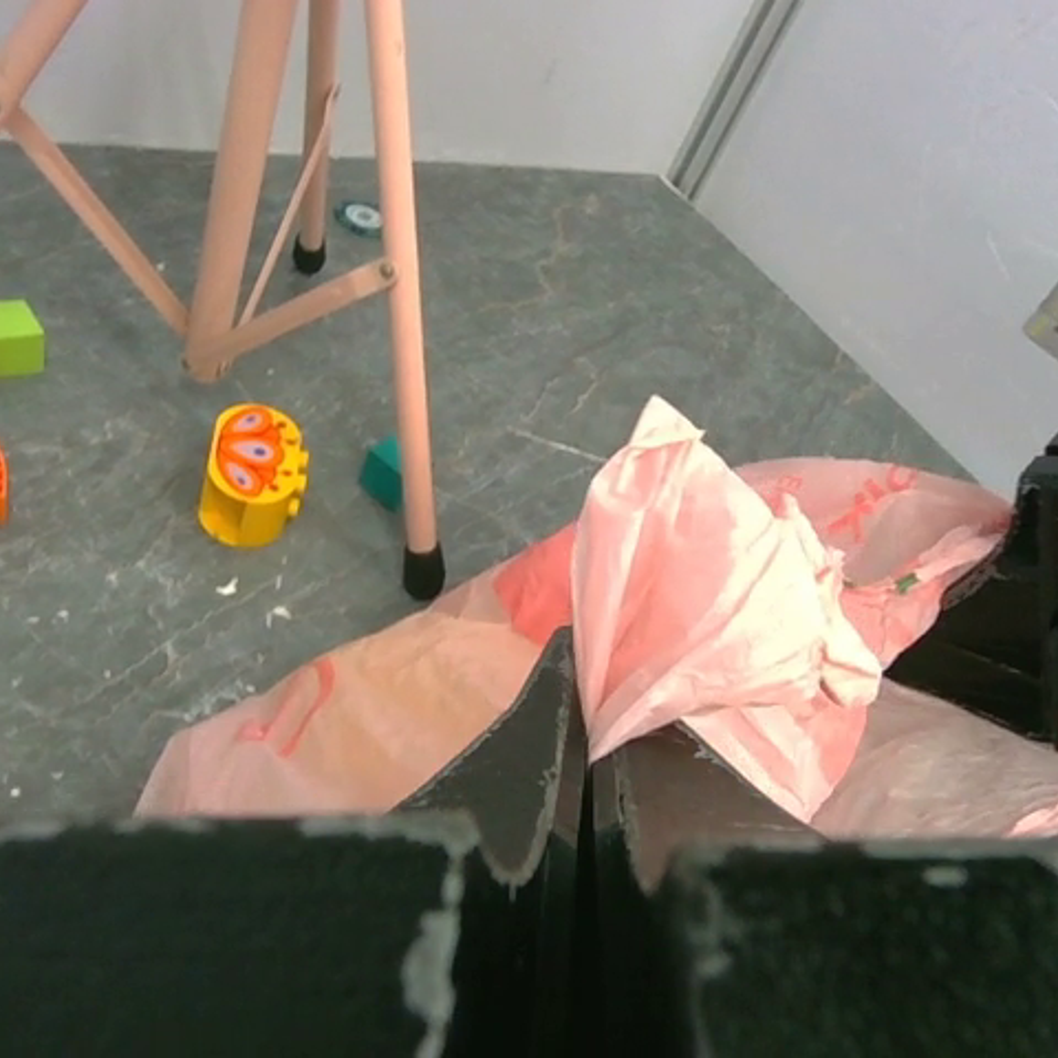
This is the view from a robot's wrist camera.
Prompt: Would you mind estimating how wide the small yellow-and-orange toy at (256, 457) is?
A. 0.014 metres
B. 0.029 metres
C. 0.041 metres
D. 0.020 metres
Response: C.

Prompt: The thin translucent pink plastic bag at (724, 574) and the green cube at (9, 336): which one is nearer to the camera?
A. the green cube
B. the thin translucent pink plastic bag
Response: B.

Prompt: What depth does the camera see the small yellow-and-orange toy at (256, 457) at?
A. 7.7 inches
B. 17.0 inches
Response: B.

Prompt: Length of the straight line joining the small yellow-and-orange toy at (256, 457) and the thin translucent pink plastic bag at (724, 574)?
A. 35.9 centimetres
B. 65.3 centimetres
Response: A.

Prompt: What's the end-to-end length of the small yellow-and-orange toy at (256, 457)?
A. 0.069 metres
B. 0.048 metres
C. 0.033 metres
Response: A.

